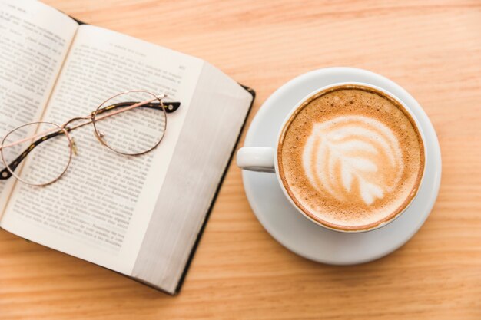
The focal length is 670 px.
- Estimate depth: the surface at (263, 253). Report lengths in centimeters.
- 52.8 cm
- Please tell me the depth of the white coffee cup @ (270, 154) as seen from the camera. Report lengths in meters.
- 0.452 m
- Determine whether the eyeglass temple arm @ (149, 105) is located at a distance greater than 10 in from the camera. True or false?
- true
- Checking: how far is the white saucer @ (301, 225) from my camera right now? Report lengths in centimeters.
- 49.4 cm
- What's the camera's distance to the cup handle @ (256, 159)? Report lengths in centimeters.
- 45.0 cm
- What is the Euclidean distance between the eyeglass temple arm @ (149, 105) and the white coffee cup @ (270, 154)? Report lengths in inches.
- 4.5 in
